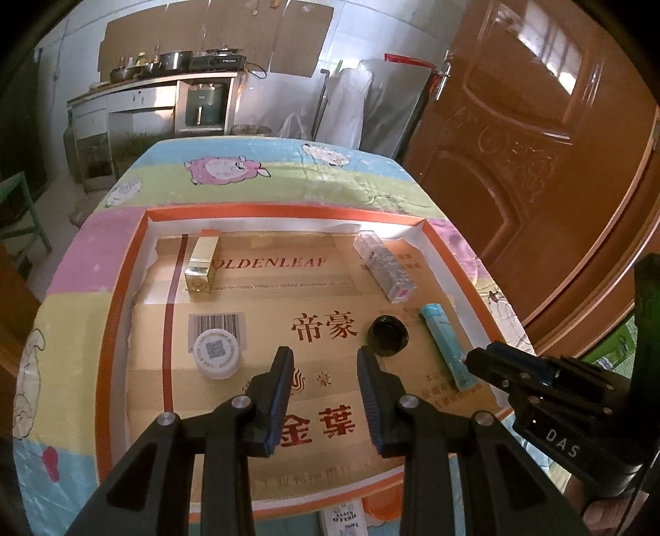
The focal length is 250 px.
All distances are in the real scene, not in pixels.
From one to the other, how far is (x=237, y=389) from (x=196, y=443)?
0.078 m

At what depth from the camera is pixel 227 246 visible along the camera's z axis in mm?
213

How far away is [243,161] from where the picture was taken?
34.3 cm

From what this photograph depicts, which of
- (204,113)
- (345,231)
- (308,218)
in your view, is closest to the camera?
(308,218)

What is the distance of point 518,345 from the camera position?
0.761ft

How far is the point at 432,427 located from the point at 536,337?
0.618 meters

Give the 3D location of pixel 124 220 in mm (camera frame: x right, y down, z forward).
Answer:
(-223, -75, 206)

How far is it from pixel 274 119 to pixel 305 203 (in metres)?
1.774

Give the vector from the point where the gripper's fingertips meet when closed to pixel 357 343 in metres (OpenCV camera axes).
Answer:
(0.022, 0.005, 0.050)

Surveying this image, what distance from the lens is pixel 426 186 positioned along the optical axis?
2.788 feet

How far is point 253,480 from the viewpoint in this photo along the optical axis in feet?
0.352

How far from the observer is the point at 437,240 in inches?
10.30

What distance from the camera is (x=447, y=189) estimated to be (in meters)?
0.737

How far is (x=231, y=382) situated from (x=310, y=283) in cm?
10.2

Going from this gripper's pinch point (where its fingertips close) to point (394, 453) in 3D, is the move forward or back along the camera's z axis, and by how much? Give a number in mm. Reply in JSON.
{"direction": "back", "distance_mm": 65}

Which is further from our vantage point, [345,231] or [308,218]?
[345,231]

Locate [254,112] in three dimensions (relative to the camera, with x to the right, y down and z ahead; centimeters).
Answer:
(-54.2, -130.7, 149.1)

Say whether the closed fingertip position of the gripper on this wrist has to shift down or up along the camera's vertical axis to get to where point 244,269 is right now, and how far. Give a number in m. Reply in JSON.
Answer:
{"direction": "up", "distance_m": 0.051}

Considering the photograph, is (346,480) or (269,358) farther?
(269,358)

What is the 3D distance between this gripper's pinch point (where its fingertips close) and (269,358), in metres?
0.046

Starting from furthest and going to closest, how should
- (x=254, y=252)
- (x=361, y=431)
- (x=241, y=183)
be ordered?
(x=241, y=183), (x=254, y=252), (x=361, y=431)

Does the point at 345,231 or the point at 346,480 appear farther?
the point at 345,231

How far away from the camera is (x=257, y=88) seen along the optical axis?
1.341 m

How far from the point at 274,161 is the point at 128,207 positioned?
235 millimetres

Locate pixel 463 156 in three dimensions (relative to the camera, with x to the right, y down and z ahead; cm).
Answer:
(43.4, -41.9, 64.1)

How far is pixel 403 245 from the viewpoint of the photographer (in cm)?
27.8

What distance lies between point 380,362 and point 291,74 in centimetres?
200.7
